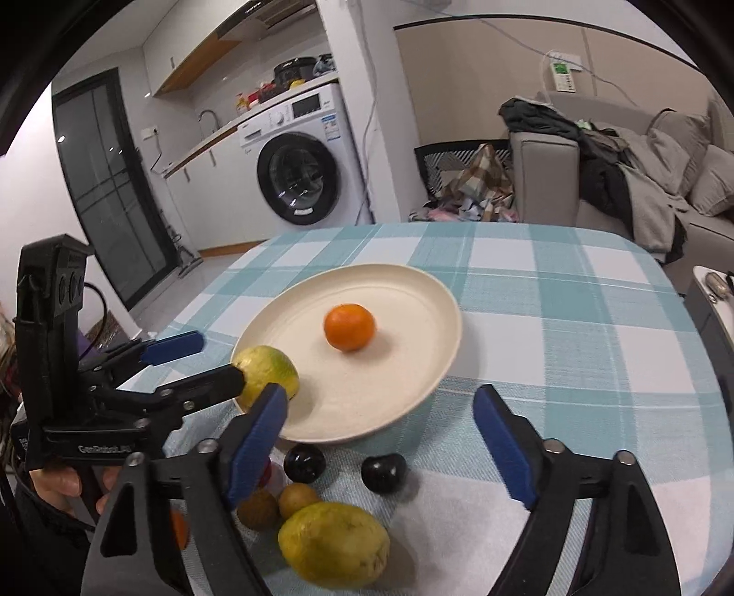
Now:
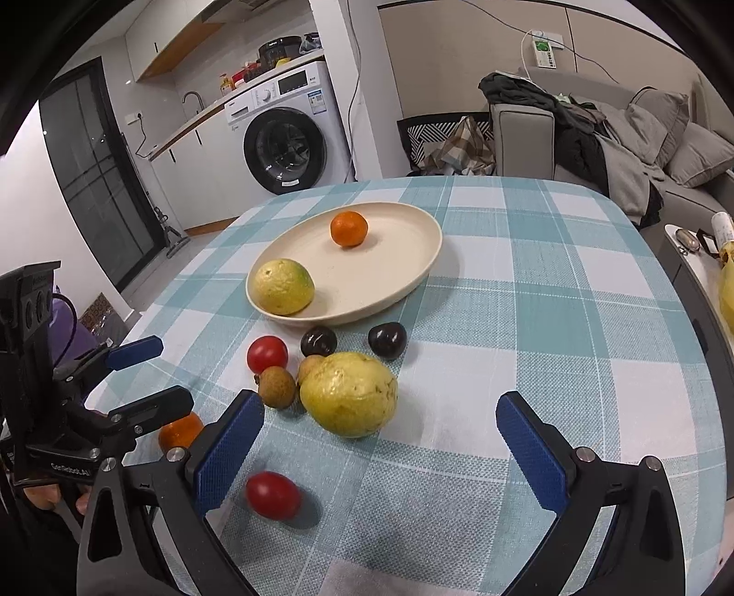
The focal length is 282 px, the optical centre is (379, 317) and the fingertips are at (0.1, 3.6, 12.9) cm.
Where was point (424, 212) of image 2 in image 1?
[438, 283]
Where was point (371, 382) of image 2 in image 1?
[354, 558]
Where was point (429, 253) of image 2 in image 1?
[443, 354]
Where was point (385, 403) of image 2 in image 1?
[371, 572]
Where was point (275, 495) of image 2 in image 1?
out of view
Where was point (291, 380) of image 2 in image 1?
[273, 504]
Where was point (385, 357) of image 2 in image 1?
[379, 494]
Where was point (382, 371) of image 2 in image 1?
[369, 538]
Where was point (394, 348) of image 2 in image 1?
[391, 485]
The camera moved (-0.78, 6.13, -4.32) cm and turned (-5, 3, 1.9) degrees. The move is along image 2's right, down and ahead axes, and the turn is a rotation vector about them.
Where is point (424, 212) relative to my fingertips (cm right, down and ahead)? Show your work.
In image 1: (438, 283)
Lens distortion: too large to triangulate
Depth ≈ 28.1 cm
Right of the camera ≈ 4.7 cm
Down from the camera ≈ -11.1 cm
Offset = (right, down, depth) - fingertips = (4.7, -11.1, 28.1) - (0.1, 3.6, 12.9) = (4.6, -14.7, 15.2) cm
Between the fingers? no
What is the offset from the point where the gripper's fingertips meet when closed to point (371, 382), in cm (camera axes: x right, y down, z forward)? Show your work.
In image 1: (354, 558)
Lens distortion: too large to triangulate
Depth ≈ 13.6 cm
Right of the camera = (x - centre x) · depth / focal length = (371 - 379) · 13.6 / 282 = -0.4 cm
Down from the camera = (y - centre y) · depth / focal length = (382 - 317) · 13.6 / 282 = 3.1 cm
Offset = (right, down, depth) - fingertips = (-0.4, 3.1, 13.6) - (0.1, 3.6, 12.9) = (-0.5, -0.5, 0.7) cm
Between the fingers? maybe
